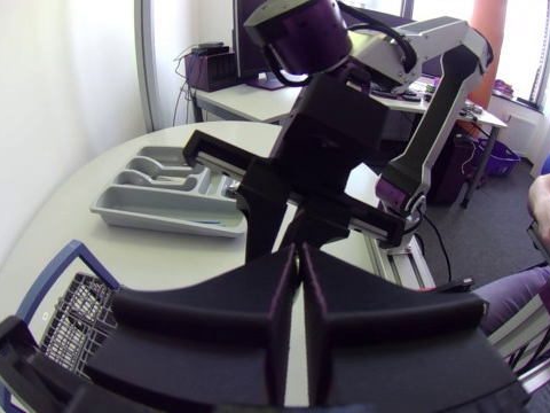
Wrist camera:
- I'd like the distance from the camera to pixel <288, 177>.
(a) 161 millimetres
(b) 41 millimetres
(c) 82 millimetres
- (a)
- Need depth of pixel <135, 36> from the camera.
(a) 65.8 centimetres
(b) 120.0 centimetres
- (a)
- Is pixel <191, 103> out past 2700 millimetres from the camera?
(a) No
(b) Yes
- (a)
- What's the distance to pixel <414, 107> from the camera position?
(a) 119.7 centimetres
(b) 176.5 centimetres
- (a)
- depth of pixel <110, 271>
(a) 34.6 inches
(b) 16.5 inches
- (b)
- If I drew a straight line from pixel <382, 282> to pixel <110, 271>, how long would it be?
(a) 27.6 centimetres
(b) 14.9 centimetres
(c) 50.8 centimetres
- (c)
